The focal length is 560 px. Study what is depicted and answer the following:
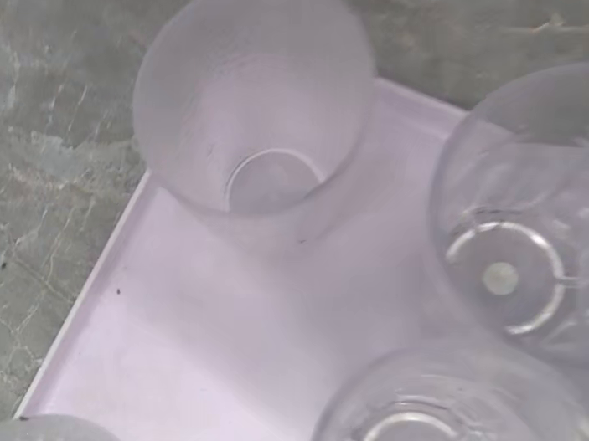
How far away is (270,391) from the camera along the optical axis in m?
0.251

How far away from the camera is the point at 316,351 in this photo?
25.6cm

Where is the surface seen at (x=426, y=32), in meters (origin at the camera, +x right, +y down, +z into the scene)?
(0.059, -0.083, 0.301)

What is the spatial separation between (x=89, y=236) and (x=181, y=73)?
12.3cm

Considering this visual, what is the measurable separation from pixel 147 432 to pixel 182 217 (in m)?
0.099

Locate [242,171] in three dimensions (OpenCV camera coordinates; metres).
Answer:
(-0.028, -0.022, 0.282)

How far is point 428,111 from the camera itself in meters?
0.278

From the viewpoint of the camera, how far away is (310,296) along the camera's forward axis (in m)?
0.263

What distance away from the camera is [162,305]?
0.265 metres

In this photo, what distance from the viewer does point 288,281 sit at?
0.871 ft

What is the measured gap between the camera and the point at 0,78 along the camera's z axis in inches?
12.23

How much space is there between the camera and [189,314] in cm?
26.3

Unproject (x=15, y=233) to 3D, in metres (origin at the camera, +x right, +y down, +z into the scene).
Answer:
(-0.152, 0.006, 0.283)

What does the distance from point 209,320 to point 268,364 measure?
34 mm

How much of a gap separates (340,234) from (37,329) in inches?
6.21

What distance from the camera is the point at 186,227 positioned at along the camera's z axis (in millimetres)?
275
